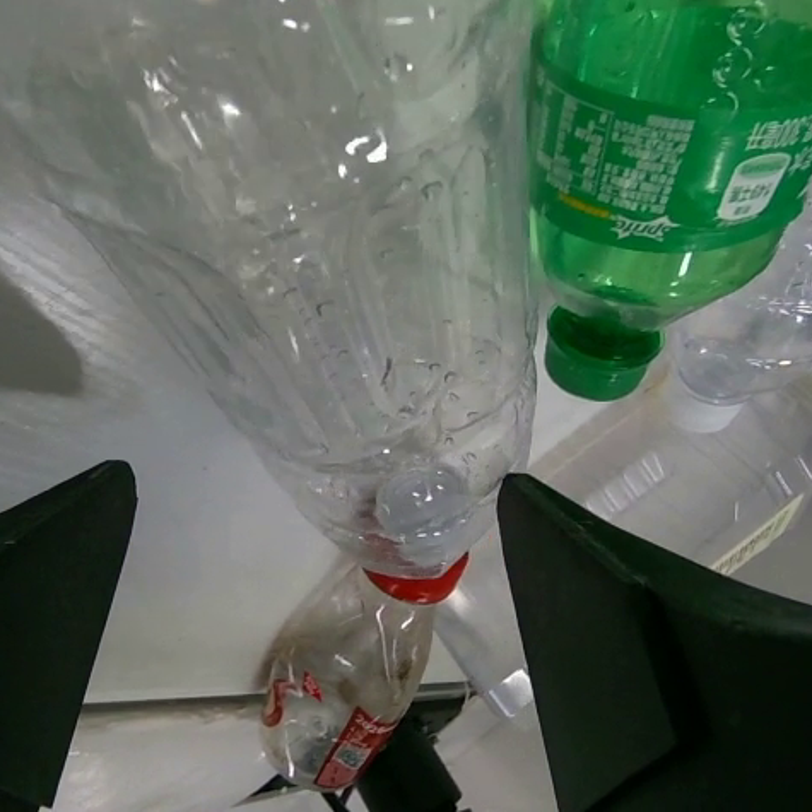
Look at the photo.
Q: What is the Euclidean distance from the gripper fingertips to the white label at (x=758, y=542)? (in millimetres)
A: Something like 243 millimetres.
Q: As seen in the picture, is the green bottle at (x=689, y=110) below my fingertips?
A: No.
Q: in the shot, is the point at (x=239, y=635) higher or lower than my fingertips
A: In the shot, the point at (x=239, y=635) appears lower than the fingertips.
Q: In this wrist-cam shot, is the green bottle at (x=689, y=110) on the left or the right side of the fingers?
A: I'd say right.
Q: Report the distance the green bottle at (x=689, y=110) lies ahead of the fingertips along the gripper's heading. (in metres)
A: I'd say 0.03 metres.
